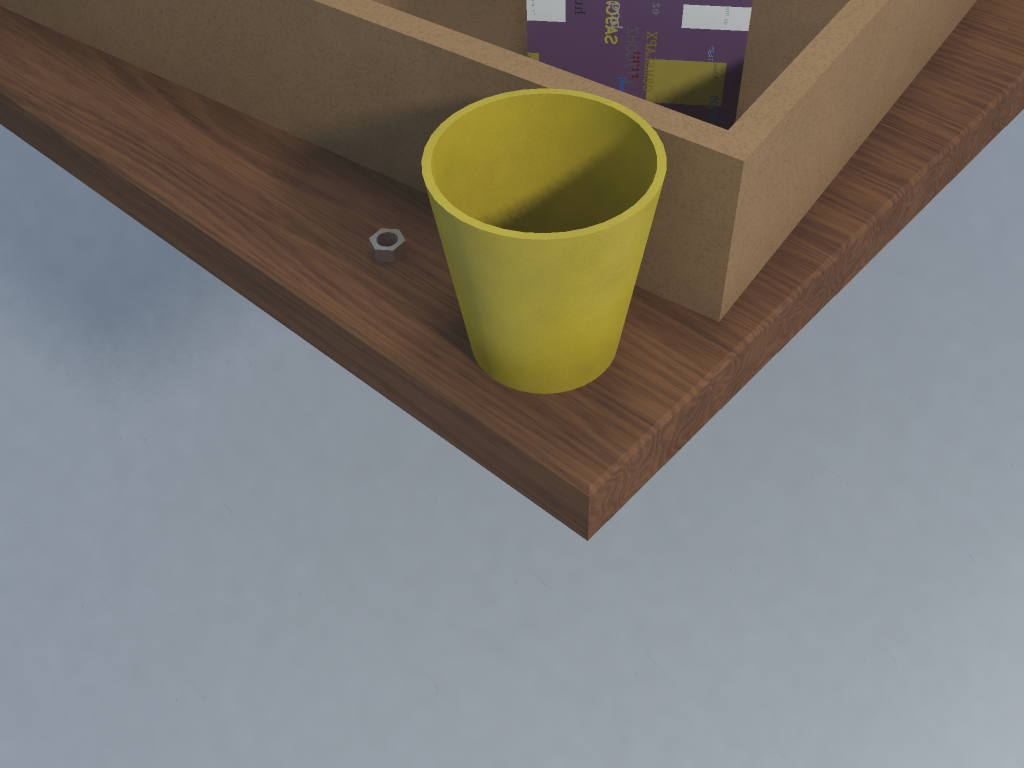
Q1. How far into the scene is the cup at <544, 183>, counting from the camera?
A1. 16.4 inches

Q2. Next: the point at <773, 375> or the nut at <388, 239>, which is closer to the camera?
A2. the nut at <388, 239>

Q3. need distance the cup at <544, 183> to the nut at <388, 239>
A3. 3.2 inches

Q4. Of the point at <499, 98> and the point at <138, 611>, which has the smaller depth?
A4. the point at <499, 98>

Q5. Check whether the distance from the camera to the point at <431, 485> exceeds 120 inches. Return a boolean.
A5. false

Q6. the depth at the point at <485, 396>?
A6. 16.3 inches

